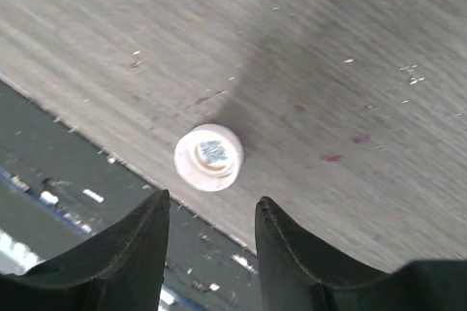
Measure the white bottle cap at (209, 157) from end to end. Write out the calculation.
True span: about 3.2 cm
Endpoints: (174, 157), (242, 157)
Span in pixels = 242 - 174 = 68 px
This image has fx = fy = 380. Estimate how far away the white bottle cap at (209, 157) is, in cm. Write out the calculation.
Distance from the camera = focal length * true span / span in pixels = 380 * 3.2 / 68 = 17.9 cm
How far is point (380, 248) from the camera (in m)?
0.178
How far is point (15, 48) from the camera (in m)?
0.192
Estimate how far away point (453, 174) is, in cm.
15.4
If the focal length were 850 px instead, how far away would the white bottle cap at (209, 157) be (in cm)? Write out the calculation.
Distance from the camera = focal length * true span / span in pixels = 850 * 3.2 / 68 = 40.0 cm
